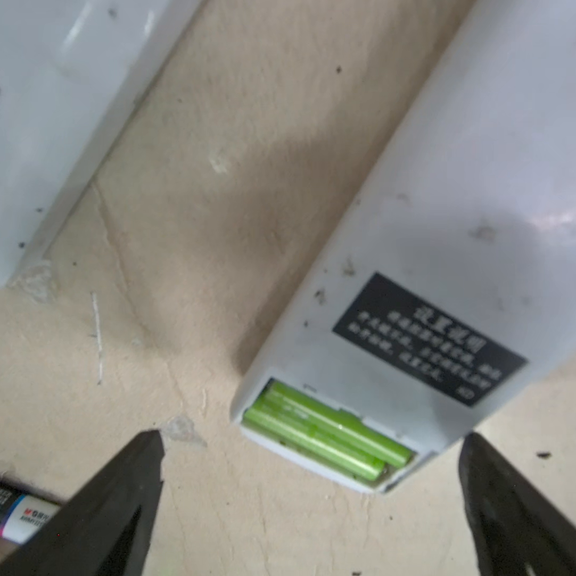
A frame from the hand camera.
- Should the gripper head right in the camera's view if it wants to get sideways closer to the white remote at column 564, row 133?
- yes
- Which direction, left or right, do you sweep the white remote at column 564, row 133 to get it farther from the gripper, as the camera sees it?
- right
